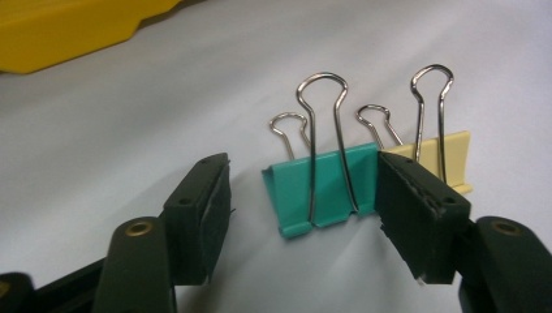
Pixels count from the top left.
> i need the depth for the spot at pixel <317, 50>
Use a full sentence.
The distance from the camera to the spot at pixel <317, 50> is 0.159 m.
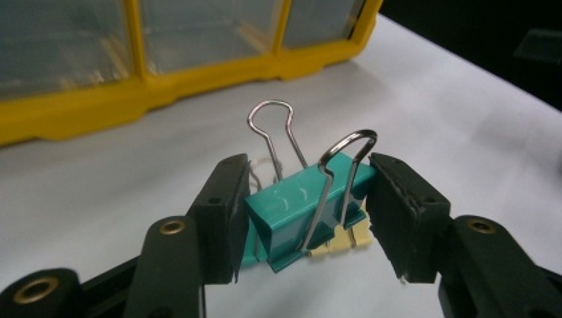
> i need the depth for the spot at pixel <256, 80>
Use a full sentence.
The distance from the camera to the spot at pixel <256, 80> is 0.273 m.
